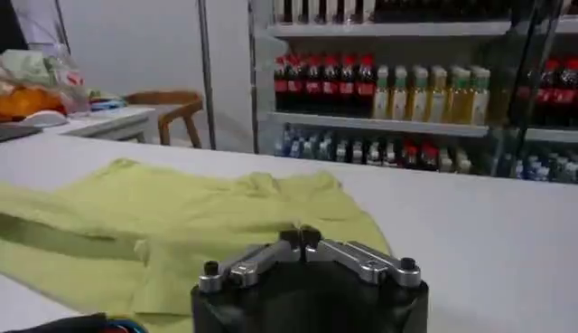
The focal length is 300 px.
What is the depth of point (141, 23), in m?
2.040
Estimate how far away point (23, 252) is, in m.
0.328
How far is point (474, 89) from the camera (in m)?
1.119
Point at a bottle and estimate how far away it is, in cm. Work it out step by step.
Position in the image: (398, 99)
Edge pixels: (395, 119), (402, 66)
Size in pixels = √((402 - 395)² + (119 - 66)²) = 53 px
Actual size ≈ 20.9 cm
Distance = focal length · actual size / size in pixels = 300 · 20.9 / 53 = 118.3 cm
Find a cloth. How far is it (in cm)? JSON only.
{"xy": [109, 242], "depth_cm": 34.5}
